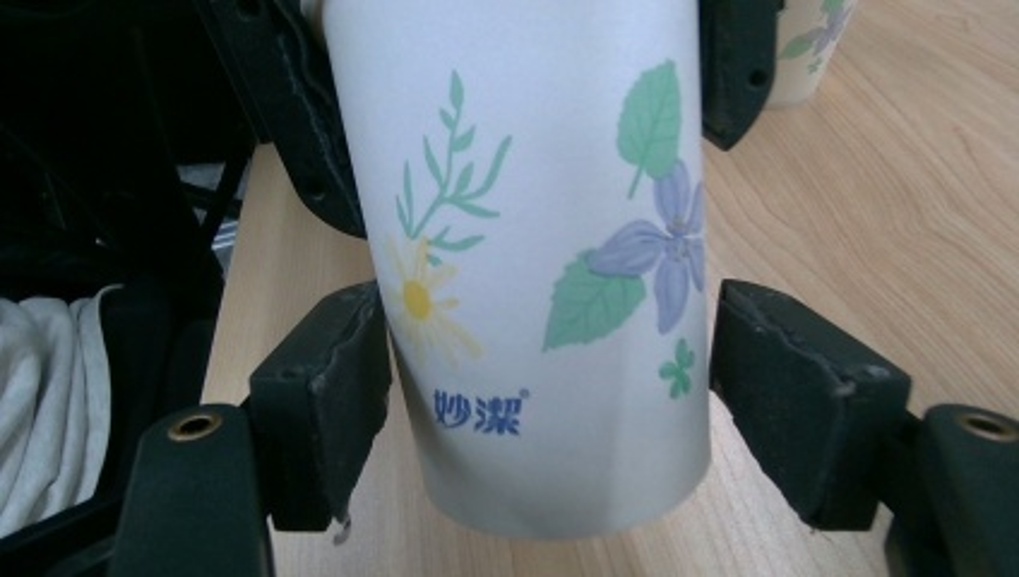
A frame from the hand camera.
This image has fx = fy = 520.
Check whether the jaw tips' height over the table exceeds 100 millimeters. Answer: no
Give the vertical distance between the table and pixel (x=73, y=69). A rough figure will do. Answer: Its height is 58 millimeters.
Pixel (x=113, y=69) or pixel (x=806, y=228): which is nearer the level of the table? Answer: Pixel (x=806, y=228) is lower.
